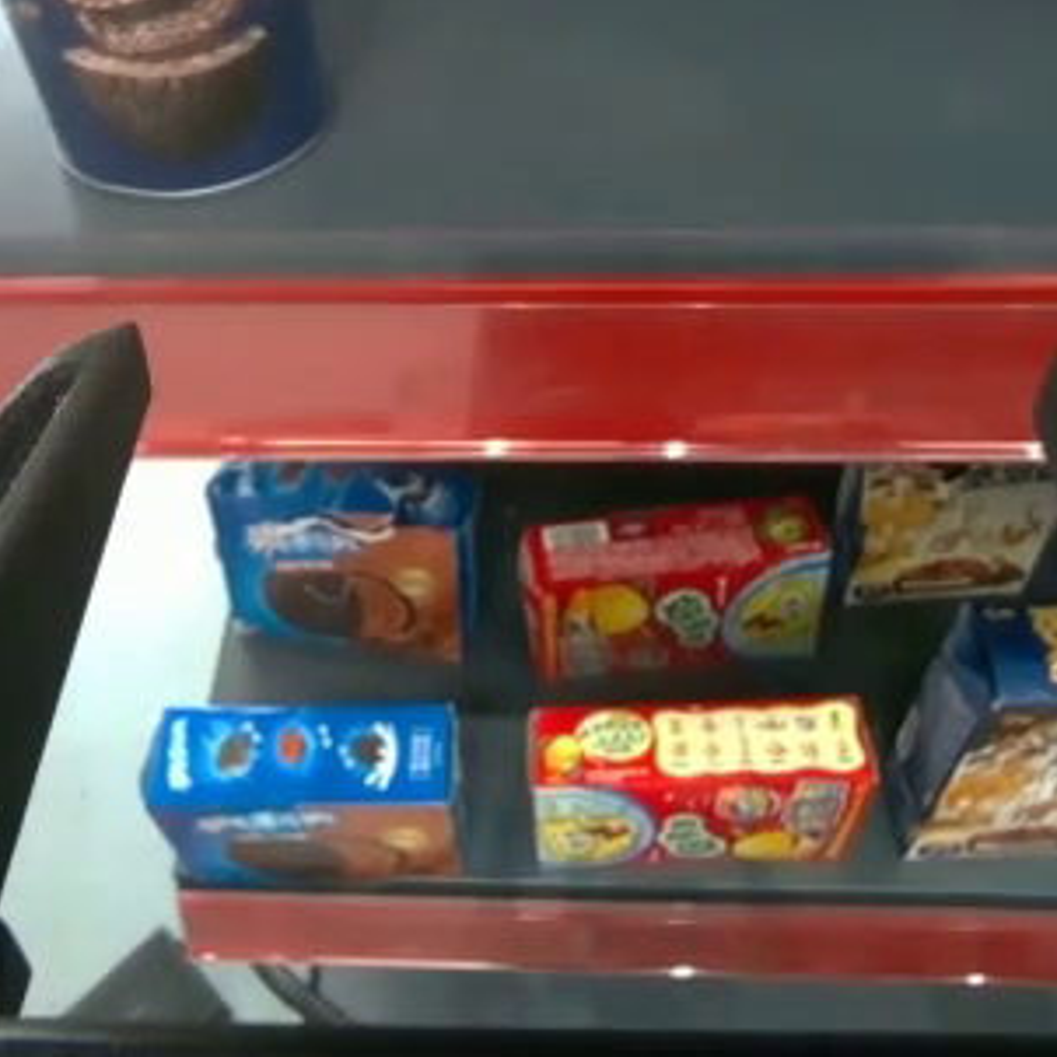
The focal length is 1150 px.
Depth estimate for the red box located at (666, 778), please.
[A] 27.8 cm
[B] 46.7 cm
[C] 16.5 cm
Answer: B
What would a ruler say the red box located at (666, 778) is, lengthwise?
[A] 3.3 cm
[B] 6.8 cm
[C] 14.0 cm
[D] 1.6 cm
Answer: C
